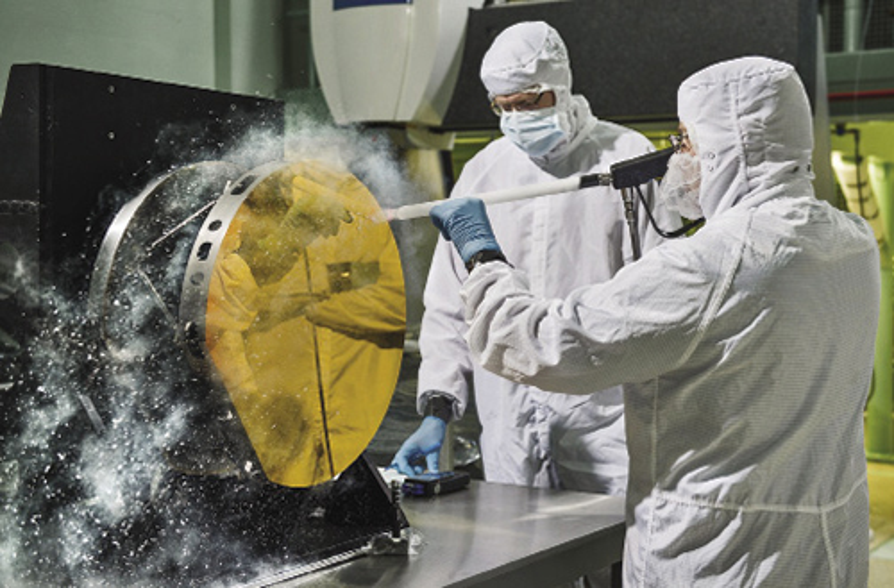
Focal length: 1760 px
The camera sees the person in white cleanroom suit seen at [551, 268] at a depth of 360 cm.
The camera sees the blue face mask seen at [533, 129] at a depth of 366 cm.
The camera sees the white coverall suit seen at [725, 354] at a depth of 270 cm.
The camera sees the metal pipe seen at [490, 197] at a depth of 304 cm.
